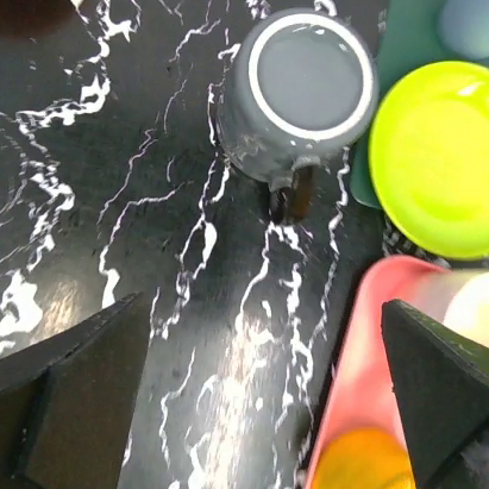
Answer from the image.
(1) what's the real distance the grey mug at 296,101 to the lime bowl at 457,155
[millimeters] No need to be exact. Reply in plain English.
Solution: The 3D distance between the grey mug at 296,101 and the lime bowl at 457,155 comes to 168 mm.
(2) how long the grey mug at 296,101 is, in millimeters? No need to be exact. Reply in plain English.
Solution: The object referred to as the grey mug at 296,101 is roughly 114 mm long.
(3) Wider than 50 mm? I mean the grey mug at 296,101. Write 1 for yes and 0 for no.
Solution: 1
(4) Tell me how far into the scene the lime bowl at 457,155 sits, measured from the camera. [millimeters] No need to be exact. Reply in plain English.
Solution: The estimated depth of the lime bowl at 457,155 from the camera is 360 mm.
